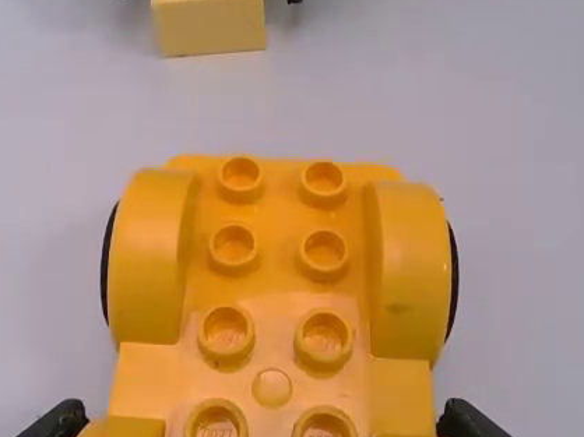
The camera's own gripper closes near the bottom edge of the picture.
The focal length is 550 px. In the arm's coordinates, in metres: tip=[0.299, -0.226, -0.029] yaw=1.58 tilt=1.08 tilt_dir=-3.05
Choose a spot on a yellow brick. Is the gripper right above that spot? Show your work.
Yellow brick: at (207, 4)
Where the gripper would land: (257, 432)
Offset right in the image ~ -0.013 m
Offset up in the image ~ 0.117 m
Image right, in the arm's axes = (cos(yaw), sin(yaw)) = (cos(1.58), sin(1.58)) = (-0.009, 1.000)
Image up, in the arm's axes = (-sin(yaw), cos(yaw)) = (-1.000, -0.009)
Move = offset right * image right + offset up * image up = -0.013 * (-0.009, 1.000) + 0.117 * (-1.000, -0.009) = (-0.117, -0.014) m
New position = tip + move = (0.299, -0.226) + (-0.117, -0.014) = (0.182, -0.240) m
Distance to move = sqrt((-0.117)**2 + (-0.014)**2) = 0.118 m
Lined up (within 0.02 m)? 0.118 >= 0.02, so no
